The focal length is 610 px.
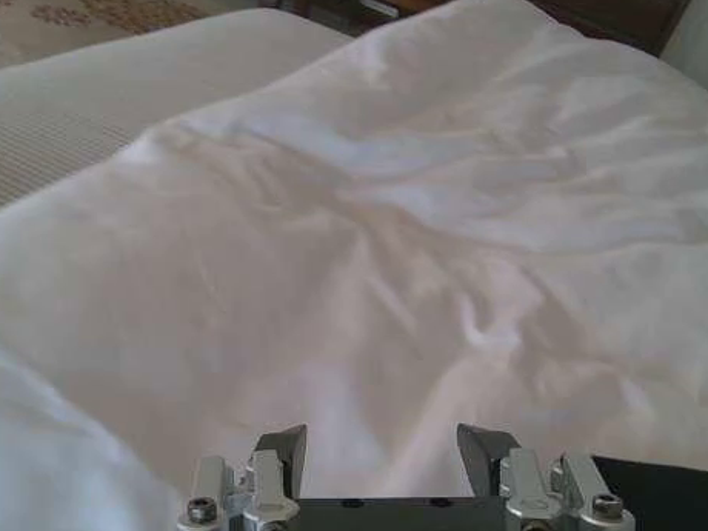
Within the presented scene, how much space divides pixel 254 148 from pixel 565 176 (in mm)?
328

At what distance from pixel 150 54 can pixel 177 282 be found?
0.832m

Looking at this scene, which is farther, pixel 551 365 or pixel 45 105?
pixel 45 105

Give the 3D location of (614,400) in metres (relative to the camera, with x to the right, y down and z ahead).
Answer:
(0.148, 0.077, 0.340)

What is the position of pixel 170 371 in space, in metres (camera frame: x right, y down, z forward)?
(-0.078, 0.045, 0.256)

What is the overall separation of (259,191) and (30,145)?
0.432 m

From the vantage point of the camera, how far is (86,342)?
24.1cm

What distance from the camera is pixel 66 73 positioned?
2.861ft

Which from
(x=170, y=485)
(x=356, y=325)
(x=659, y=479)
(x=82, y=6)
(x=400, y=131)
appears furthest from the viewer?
(x=82, y=6)

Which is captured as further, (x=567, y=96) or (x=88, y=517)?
(x=567, y=96)

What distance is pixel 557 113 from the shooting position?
78.1 centimetres

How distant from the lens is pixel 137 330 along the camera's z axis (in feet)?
0.852

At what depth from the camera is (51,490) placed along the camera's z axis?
0.658 feet

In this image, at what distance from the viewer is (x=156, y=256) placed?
0.296 metres

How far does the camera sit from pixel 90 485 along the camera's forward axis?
20.7 cm

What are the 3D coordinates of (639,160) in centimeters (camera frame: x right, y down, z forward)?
(32.6, -11.9, 70.2)

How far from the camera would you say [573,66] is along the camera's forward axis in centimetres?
98.7

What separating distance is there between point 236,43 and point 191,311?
39.04 inches

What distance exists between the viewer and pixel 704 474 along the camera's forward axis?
287 mm

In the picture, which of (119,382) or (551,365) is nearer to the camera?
(119,382)

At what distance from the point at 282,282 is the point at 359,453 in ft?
0.356

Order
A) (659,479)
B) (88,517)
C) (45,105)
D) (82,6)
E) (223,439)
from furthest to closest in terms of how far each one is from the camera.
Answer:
(82,6) → (45,105) → (659,479) → (223,439) → (88,517)

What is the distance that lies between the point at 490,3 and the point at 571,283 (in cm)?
87.2
